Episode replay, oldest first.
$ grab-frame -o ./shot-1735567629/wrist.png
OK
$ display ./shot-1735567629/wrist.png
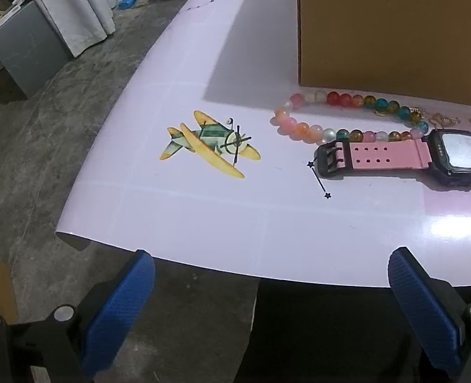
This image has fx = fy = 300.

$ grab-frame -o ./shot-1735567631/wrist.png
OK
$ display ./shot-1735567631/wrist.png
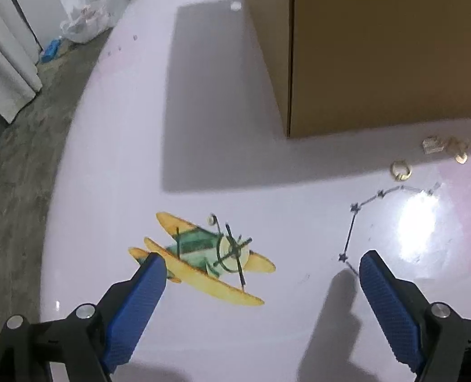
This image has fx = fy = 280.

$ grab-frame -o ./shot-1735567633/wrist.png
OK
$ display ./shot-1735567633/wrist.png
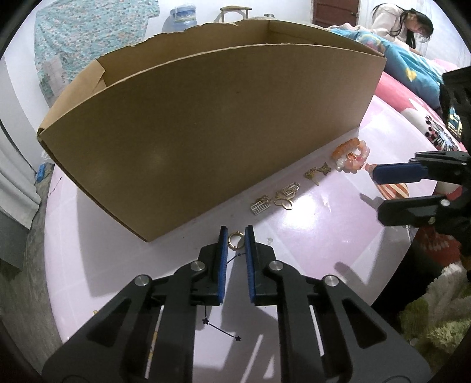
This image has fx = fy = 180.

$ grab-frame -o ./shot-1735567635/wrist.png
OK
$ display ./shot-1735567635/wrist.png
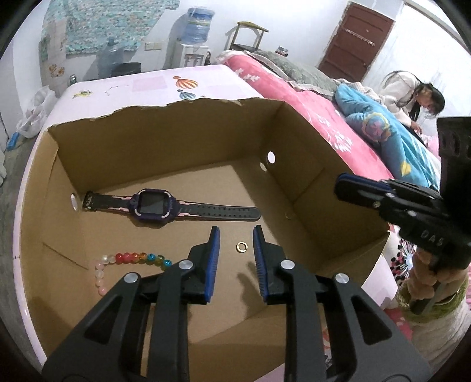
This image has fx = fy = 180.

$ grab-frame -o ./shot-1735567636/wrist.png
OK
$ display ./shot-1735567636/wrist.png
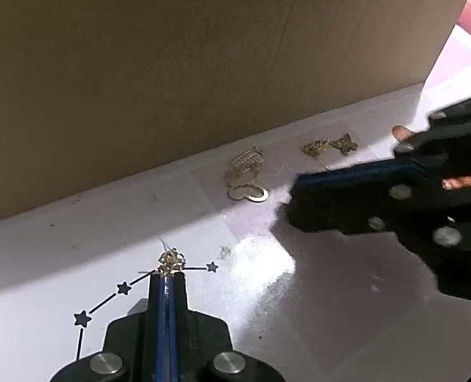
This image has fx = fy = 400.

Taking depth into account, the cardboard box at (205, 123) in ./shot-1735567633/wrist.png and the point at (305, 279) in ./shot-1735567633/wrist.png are three inches apart.
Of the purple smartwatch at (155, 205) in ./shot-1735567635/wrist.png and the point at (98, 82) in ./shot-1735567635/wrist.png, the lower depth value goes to the purple smartwatch at (155, 205) in ./shot-1735567635/wrist.png.
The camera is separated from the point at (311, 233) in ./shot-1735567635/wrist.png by nine inches.
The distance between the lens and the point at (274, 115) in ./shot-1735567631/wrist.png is six inches.
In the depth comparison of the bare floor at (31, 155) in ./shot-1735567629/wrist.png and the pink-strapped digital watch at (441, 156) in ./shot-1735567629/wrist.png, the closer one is the pink-strapped digital watch.
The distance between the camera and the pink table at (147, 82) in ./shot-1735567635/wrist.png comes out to fifteen inches.
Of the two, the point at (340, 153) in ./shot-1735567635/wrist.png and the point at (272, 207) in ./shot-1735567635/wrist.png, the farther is the point at (340, 153) in ./shot-1735567635/wrist.png.
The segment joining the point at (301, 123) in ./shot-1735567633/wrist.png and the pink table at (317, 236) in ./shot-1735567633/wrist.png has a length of three inches.
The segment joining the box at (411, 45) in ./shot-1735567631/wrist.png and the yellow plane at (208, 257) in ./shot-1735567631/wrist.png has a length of five inches.
